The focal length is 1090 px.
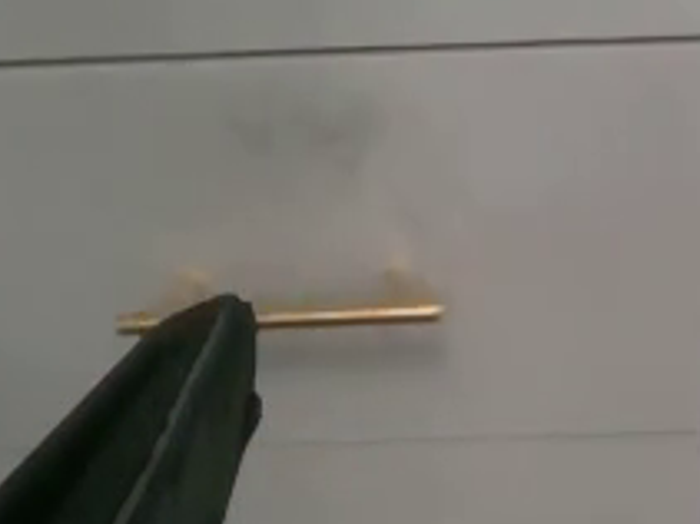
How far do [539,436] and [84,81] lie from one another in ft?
0.89

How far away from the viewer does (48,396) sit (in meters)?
0.59

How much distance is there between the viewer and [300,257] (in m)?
0.51

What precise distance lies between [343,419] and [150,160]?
170 mm

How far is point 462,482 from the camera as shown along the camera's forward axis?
591 mm

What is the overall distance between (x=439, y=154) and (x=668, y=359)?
0.513 feet

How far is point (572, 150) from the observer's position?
443 millimetres

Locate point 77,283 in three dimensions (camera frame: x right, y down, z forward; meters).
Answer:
(-0.121, 0.012, 0.536)

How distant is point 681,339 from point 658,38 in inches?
6.26

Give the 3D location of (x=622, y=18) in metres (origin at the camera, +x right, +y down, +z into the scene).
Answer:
(0.102, -0.092, 0.403)

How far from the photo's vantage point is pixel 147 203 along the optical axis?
498 mm

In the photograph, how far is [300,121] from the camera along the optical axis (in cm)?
45.8

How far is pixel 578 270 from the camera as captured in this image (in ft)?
1.58

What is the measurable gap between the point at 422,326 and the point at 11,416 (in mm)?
232

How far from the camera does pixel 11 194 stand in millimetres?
509

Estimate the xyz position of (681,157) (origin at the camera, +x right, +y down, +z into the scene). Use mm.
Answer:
(136, -44, 435)

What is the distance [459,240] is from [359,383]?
10.8cm

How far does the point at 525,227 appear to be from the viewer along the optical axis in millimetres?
472
